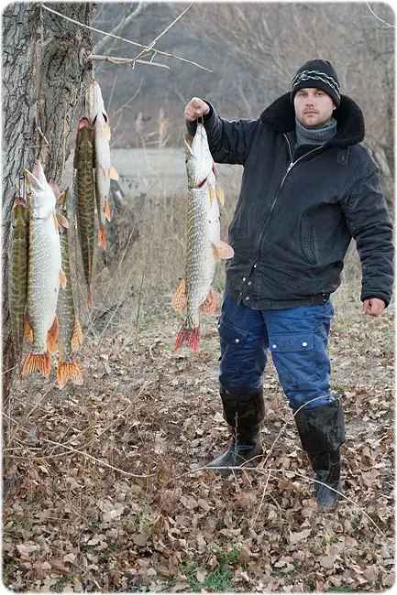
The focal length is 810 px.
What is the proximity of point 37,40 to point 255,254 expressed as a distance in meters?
1.67

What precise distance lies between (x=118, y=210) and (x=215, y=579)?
6.79m

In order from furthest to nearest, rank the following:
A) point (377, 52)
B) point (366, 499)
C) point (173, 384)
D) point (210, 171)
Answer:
point (377, 52), point (173, 384), point (366, 499), point (210, 171)

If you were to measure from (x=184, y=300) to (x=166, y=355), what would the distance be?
122 inches

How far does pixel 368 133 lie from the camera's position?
14.5m

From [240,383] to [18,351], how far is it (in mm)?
1646

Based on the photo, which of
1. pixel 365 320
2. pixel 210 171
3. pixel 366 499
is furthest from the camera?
pixel 365 320

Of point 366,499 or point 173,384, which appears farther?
point 173,384

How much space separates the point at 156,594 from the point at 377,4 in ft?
47.8

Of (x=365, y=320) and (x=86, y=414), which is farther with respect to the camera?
(x=365, y=320)

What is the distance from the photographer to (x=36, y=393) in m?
6.21

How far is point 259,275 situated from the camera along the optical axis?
468cm

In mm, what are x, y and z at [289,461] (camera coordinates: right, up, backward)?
(598, -1085, -5328)

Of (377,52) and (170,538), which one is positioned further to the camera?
(377,52)

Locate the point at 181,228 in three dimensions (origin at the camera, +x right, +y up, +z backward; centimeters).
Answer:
(-20, 85, -994)

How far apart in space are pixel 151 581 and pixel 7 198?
2190 mm

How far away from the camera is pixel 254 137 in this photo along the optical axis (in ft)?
16.0

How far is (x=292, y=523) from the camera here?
15.3 feet

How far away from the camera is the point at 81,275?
7.89 m

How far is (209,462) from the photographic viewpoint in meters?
5.36

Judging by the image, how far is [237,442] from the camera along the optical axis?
5.36 m

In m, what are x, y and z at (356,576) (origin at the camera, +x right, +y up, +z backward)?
(0.83, -1.48, -4.28)

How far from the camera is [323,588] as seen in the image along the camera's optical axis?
13.8ft
